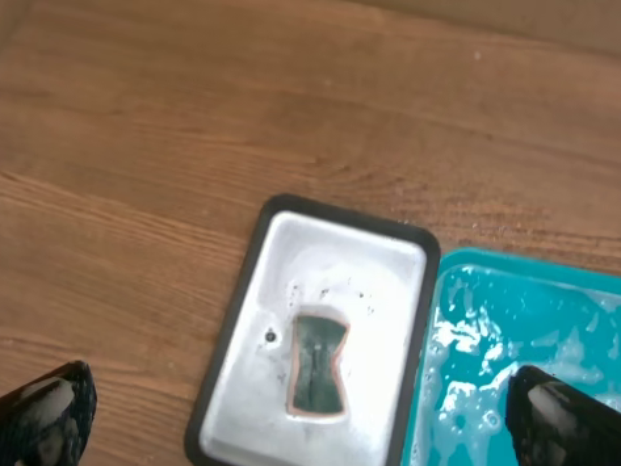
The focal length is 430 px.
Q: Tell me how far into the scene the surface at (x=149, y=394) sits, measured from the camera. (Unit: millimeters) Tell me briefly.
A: Approximately 418mm.
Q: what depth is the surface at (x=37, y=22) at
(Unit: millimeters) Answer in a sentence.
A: The camera is 590mm from the surface at (x=37, y=22).
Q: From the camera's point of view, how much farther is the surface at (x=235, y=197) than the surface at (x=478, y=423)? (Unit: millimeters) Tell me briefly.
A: Something like 88mm.
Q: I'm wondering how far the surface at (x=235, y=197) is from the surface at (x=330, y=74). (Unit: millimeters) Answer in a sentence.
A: That's roughly 207mm.
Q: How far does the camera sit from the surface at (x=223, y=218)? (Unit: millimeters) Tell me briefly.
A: Around 484mm.
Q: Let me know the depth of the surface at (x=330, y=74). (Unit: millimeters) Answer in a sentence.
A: The depth is 552mm.
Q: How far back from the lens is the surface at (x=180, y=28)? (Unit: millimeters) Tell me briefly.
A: 582mm, roughly.
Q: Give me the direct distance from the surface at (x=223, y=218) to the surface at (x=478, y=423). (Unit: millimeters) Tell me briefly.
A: Estimated: 335mm.
